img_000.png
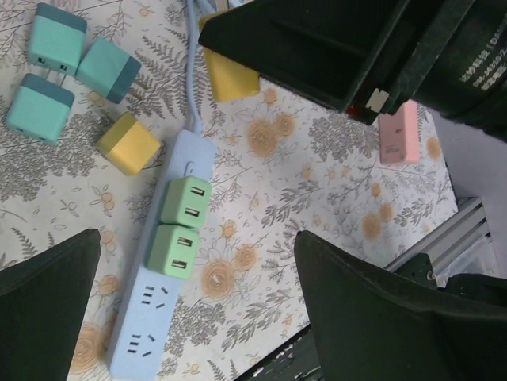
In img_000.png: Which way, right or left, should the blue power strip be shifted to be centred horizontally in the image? Right
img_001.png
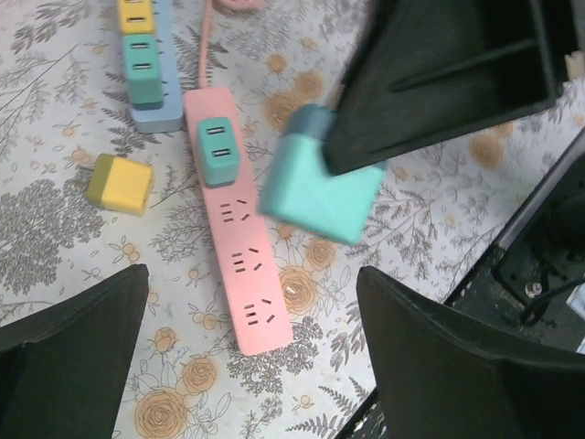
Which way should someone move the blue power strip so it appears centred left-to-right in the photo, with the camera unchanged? Right
